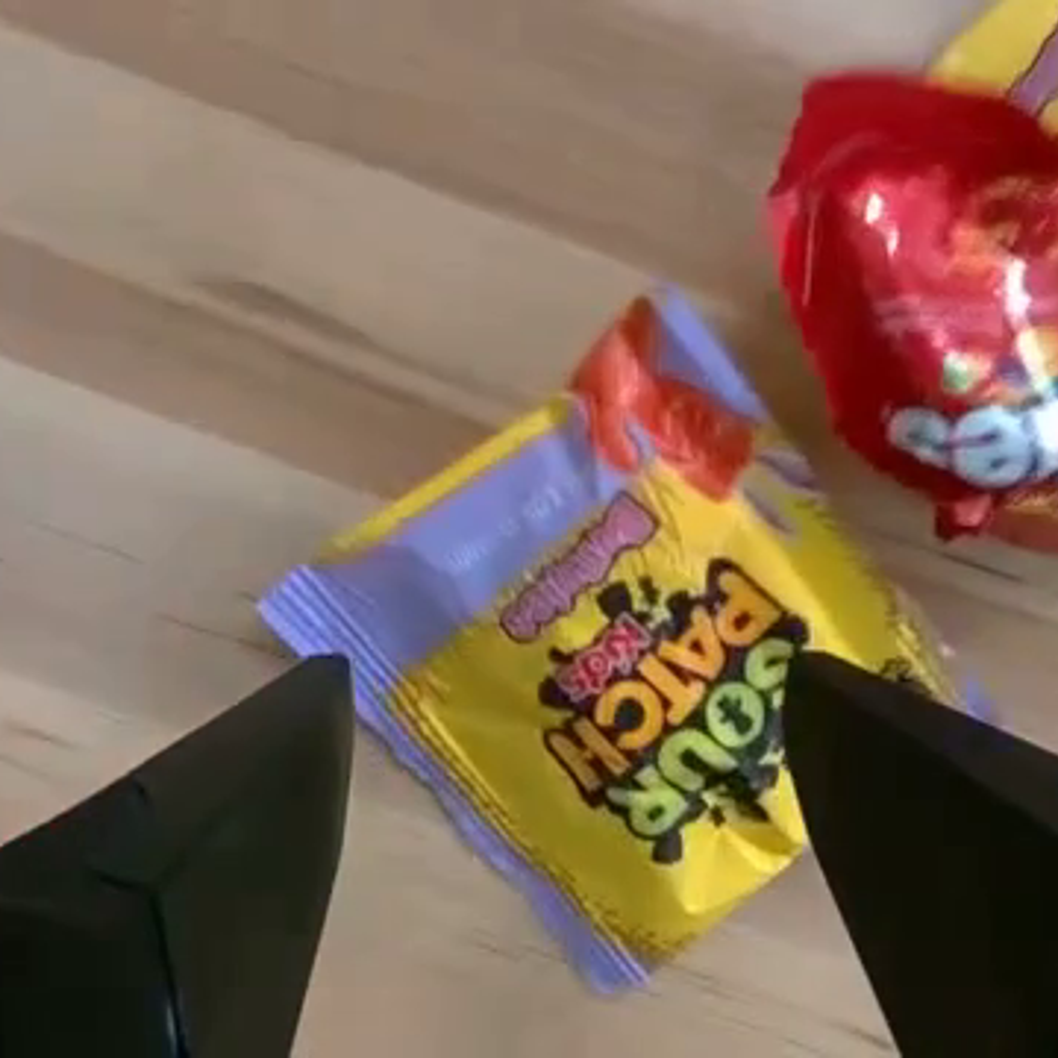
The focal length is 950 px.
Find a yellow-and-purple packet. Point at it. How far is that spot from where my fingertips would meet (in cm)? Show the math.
Where the fingertips would meet: at (585, 691), depth ≈ 10.9 cm
Yellow-and-purple packet: at (574, 606), depth ≈ 13.4 cm
Ahead = object depth − fingertip depth = 13.4 − 10.9 = 2.5 cm
Right of the fingertips ≈ 0.1 cm
Down from the fingertips ≈ -0.8 cm
Total distance = √(ahead² + right² + down²) = √(2.5² + 0.1² + (-0.8)²) = 2.6 cm
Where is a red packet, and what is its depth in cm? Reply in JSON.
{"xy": [1044, 280], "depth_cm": 12.1}
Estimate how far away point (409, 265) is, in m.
0.138
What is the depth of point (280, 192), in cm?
13.6
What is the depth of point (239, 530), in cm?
14.1
